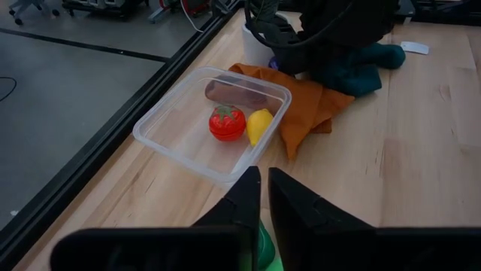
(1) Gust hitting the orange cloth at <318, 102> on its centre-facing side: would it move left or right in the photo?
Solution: right
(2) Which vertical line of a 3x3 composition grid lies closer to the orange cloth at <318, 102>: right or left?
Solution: right
